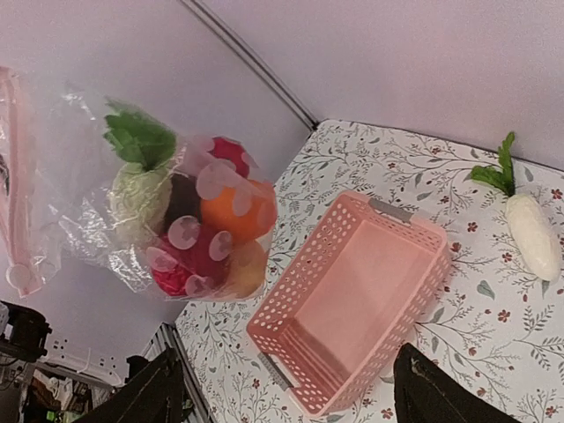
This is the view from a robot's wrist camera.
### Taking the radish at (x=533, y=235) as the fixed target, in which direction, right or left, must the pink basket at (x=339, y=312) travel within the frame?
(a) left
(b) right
(b)

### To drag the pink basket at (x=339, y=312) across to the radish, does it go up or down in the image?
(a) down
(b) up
(b)

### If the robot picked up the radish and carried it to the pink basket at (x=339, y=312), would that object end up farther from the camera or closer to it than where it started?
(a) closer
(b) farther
(b)

